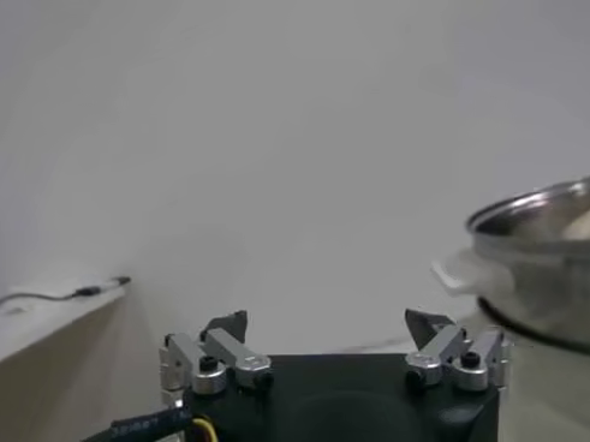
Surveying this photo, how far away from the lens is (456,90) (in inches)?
24.82

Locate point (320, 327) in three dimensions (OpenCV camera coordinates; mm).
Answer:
(44, 185, 686)

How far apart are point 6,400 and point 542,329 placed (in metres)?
0.900

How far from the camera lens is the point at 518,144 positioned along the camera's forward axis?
0.630 metres

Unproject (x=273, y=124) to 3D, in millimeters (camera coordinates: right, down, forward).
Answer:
(-35, -159, 660)

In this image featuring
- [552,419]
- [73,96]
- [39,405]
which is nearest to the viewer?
[552,419]

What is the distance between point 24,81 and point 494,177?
0.805m

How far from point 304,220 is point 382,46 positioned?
0.308 meters

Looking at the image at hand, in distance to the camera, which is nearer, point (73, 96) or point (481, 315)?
point (481, 315)

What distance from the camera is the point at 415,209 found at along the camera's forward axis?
65.4cm

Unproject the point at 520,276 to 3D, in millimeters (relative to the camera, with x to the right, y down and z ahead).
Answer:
(155, 38, 266)

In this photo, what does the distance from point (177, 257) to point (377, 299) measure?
355 millimetres

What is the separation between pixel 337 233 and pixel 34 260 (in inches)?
21.46

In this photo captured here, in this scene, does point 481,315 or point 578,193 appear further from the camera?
point 578,193

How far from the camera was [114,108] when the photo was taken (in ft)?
2.224

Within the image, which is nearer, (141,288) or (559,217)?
(559,217)

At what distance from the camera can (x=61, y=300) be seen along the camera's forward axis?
61.5cm

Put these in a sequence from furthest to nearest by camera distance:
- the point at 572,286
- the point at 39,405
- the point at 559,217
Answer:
the point at 39,405 → the point at 559,217 → the point at 572,286

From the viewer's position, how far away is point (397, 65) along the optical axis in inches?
25.02

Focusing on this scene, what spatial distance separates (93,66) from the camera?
67.3 cm

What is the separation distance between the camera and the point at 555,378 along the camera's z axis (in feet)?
0.848

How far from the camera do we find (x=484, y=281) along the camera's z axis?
28.2 centimetres

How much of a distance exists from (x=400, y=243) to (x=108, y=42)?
592 mm
